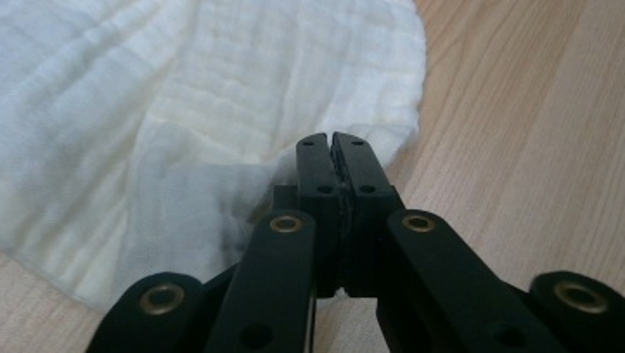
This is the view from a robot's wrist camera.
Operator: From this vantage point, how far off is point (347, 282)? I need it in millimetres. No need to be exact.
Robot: 84 millimeters
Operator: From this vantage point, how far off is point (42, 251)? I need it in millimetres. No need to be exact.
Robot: 103 millimeters
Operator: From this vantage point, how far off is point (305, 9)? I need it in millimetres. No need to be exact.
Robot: 141 millimeters
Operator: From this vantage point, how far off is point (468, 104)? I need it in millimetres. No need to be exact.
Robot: 139 millimeters
